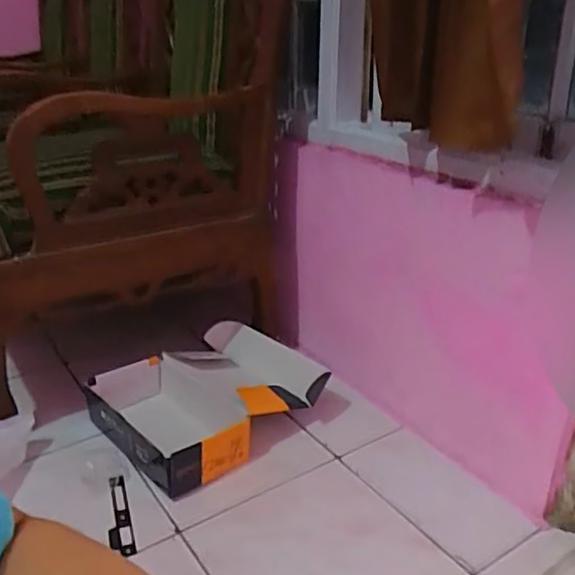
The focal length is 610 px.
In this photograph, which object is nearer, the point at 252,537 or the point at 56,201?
the point at 252,537

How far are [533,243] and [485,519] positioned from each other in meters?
0.429

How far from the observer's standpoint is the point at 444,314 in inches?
43.74

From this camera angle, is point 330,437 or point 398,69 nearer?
point 398,69

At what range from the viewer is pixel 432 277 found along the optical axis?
112.4 cm

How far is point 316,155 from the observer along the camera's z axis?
1.265m

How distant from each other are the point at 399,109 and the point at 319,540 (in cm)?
65.9

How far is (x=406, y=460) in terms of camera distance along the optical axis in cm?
107.9

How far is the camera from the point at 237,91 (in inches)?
39.26

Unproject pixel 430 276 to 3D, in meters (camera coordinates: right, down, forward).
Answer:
(0.265, -0.019, 1.128)

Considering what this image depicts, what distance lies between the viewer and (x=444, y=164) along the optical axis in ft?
3.134

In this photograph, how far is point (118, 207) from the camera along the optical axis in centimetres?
111.1

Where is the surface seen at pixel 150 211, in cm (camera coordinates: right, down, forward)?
(-25.4, -14.1, 113.4)

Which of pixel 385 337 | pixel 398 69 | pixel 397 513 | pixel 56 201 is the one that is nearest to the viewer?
pixel 398 69

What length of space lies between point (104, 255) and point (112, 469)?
37.2 centimetres

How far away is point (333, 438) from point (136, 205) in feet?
1.837

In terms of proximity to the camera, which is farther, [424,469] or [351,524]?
[424,469]

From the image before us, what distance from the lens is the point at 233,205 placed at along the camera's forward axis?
1.197 m

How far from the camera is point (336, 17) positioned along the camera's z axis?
1.189 metres

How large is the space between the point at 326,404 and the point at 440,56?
0.668m

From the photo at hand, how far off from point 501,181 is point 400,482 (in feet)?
1.696

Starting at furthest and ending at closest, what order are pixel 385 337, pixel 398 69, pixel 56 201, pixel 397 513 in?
1. pixel 385 337
2. pixel 56 201
3. pixel 397 513
4. pixel 398 69

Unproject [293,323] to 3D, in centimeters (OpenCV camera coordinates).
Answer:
(1.4, 8.7, 146.9)
